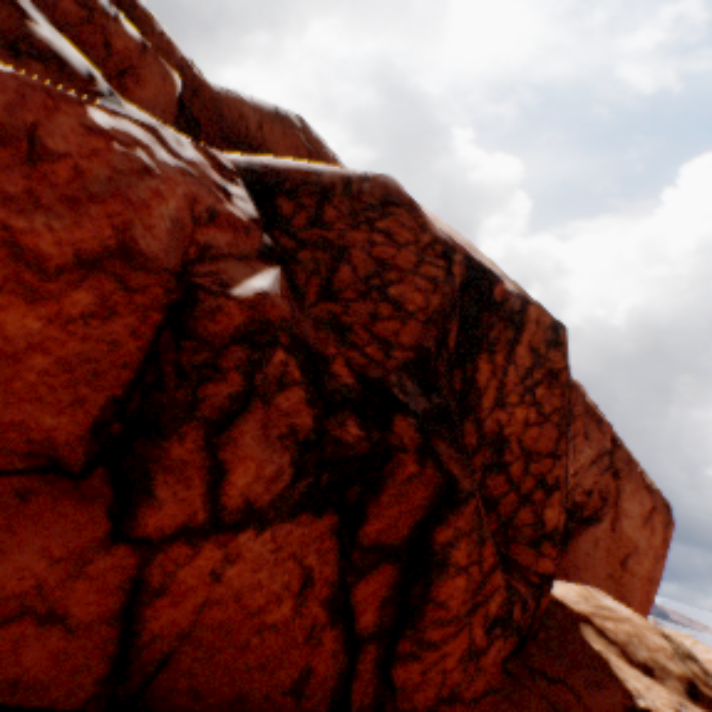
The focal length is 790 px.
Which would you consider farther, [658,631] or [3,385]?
[658,631]

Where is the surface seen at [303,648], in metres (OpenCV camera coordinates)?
(-0.65, 3.48, 9.25)

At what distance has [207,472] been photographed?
820 centimetres

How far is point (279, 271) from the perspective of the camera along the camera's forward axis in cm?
990

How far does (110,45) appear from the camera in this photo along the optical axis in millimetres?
19963

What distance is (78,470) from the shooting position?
7.63 m

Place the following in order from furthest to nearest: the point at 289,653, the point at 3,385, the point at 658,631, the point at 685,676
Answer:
the point at 658,631, the point at 685,676, the point at 289,653, the point at 3,385

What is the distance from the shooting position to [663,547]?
3470cm

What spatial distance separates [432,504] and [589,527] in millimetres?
22467

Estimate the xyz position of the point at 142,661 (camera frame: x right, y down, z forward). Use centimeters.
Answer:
(-218, 310, 773)

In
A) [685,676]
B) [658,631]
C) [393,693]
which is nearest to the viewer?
[393,693]

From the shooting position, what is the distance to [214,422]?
8.47 m

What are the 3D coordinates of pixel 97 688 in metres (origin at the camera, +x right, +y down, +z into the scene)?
(-2.54, 3.27, 7.41)

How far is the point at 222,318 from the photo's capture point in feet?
28.4

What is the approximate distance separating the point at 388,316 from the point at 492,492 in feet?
13.6

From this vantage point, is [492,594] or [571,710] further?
[571,710]

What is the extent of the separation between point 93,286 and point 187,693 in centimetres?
444

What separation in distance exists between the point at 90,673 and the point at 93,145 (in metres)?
5.25

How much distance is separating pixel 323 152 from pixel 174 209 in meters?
21.7

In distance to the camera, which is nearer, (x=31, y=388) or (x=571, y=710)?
(x=31, y=388)

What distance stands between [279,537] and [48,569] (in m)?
2.64

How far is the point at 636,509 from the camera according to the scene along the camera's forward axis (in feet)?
108

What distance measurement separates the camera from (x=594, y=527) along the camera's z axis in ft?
101
